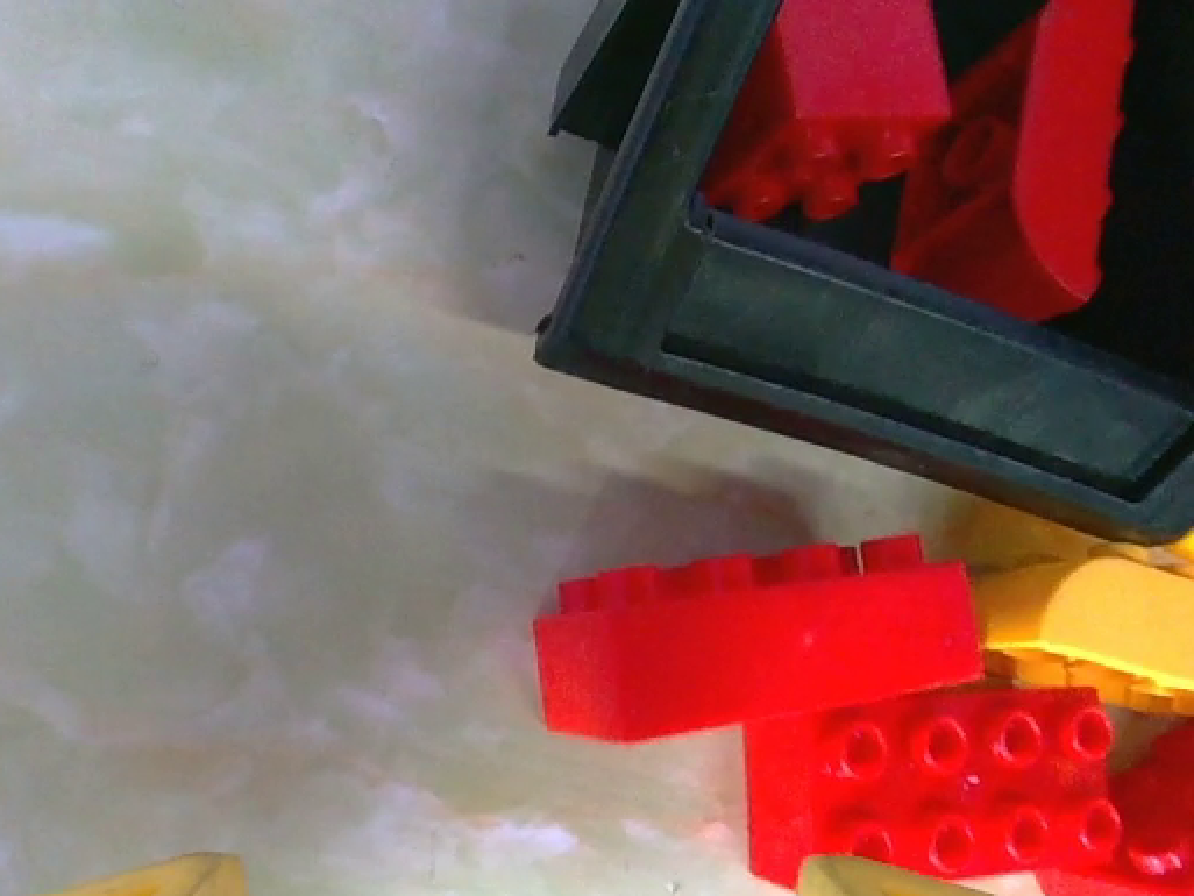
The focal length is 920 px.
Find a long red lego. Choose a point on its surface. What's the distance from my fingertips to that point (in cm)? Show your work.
Where the fingertips would meet: at (520, 843), depth ≈ 9.5 cm
Long red lego: at (738, 638), depth ≈ 13.2 cm
Ahead = object depth − fingertip depth = 13.2 − 9.5 = 3.7 cm
Right of the fingertips ≈ 3.2 cm
Down from the fingertips ≈ -1.8 cm
Straight-line distance = √(ahead² + right² + down²) = √(3.7² + 3.2² + (-1.8)²) = 5.2 cm
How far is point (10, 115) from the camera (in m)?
0.139
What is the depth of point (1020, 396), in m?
0.142
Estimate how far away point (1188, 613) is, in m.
0.158
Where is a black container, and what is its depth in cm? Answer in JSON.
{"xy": [1102, 420], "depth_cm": 14.6}
